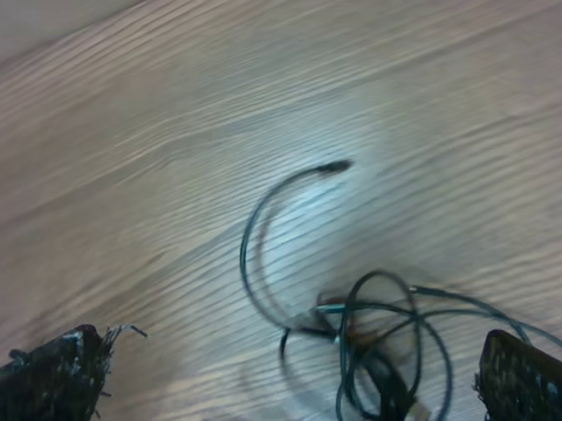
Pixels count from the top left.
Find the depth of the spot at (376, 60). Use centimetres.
Depth: 36.1 centimetres.
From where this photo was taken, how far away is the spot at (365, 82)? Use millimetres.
It's about 362 millimetres away.
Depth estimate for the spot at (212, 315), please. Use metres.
0.371 metres from the camera.
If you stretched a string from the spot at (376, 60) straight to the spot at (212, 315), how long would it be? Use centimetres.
About 29.3 centimetres, straight-line.
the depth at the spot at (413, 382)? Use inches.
The spot at (413, 382) sits about 13.4 inches away.
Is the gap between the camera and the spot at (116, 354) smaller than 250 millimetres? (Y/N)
N
